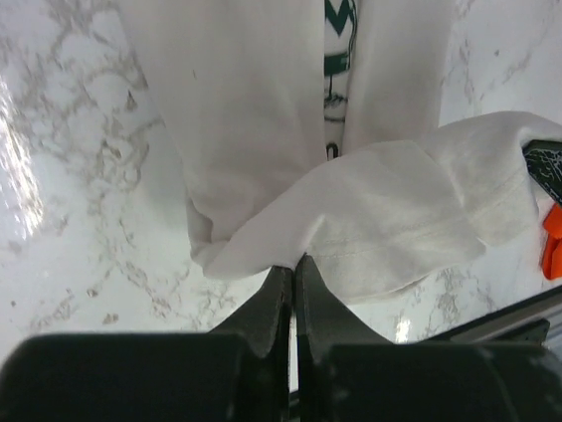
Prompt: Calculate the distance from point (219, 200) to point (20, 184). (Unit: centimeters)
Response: about 11.3 cm

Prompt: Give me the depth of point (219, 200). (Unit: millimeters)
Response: about 261 mm

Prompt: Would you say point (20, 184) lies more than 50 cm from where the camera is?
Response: no

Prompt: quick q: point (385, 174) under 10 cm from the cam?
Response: no

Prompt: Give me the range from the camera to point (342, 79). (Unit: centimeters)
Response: about 28.1 cm

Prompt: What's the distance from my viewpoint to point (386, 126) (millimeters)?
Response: about 300 mm

